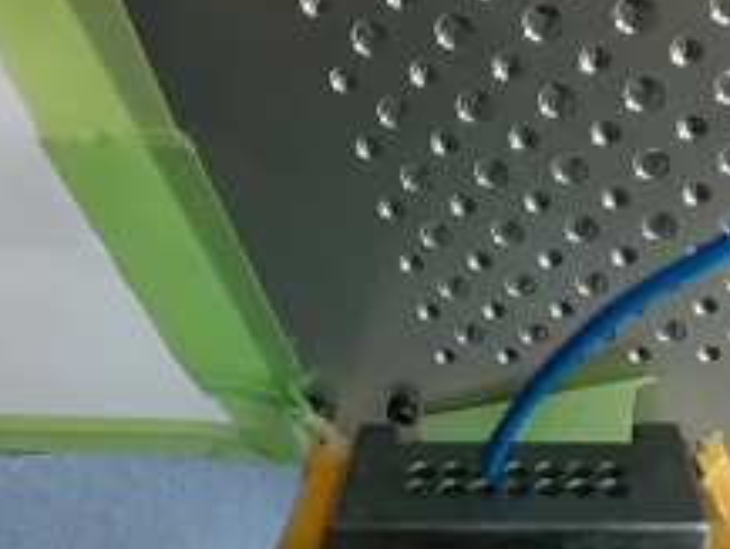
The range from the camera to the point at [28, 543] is 458mm.
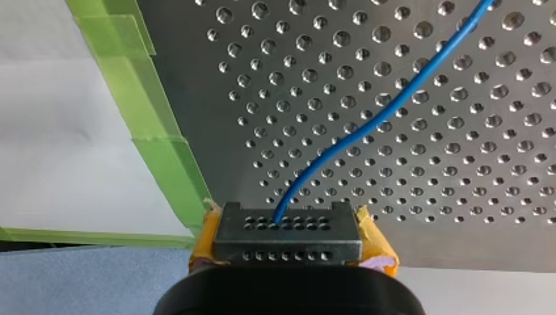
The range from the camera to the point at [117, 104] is 274mm.
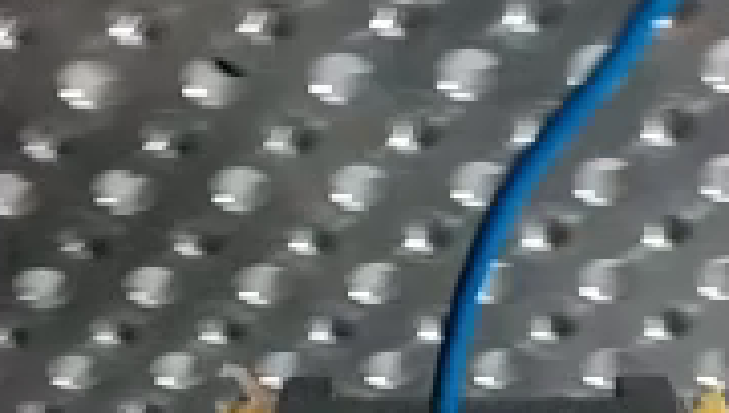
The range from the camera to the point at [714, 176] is 191mm.
